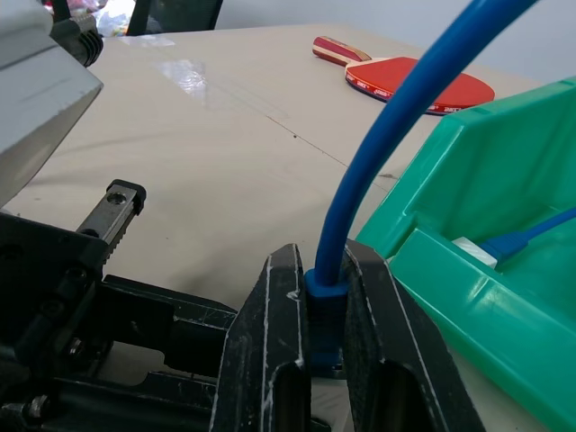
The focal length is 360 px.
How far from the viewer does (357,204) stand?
0.231 ft

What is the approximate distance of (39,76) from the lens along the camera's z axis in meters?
0.080

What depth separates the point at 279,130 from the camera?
0.349m

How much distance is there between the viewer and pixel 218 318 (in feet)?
0.386

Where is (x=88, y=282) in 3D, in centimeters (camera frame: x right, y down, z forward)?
(-5.9, 2.0, 10.8)

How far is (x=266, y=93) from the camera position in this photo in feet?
1.392

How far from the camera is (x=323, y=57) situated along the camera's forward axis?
22.23 inches

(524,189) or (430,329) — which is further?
(524,189)

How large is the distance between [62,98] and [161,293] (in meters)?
0.066

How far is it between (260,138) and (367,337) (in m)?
0.288

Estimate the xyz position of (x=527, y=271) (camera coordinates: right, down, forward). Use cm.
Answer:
(14.3, 3.3, 20.5)

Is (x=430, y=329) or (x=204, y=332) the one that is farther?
(x=204, y=332)

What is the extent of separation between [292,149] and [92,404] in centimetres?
25.9

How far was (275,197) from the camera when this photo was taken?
256 millimetres

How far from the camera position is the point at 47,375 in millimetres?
96

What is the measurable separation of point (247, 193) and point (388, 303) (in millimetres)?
197

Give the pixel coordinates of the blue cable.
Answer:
(377, 154)

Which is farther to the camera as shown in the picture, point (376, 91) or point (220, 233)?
point (376, 91)
